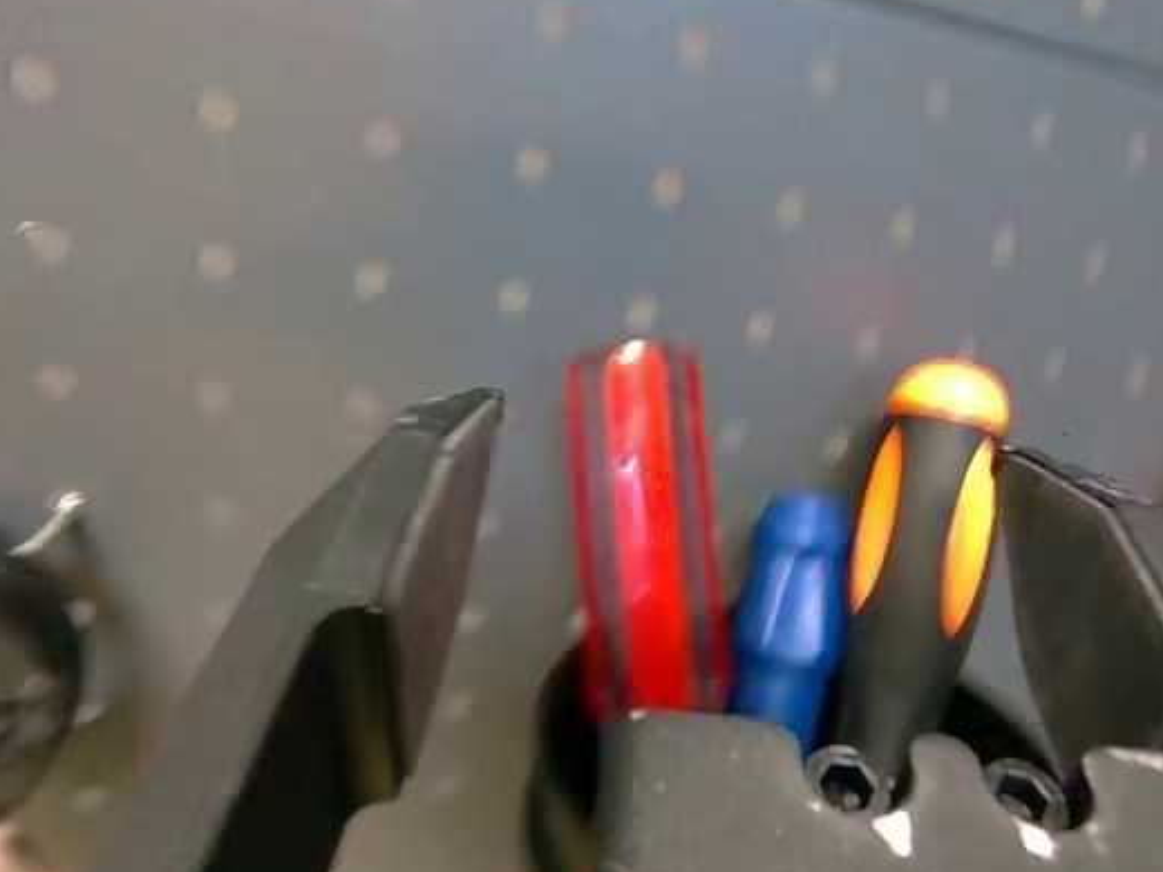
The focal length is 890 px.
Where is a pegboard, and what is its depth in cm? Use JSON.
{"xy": [354, 144], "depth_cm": 14.7}
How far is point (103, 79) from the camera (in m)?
0.136
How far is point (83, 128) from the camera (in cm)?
13.8
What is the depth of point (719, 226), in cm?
16.6
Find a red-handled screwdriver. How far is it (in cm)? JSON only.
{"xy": [931, 499], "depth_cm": 15.6}
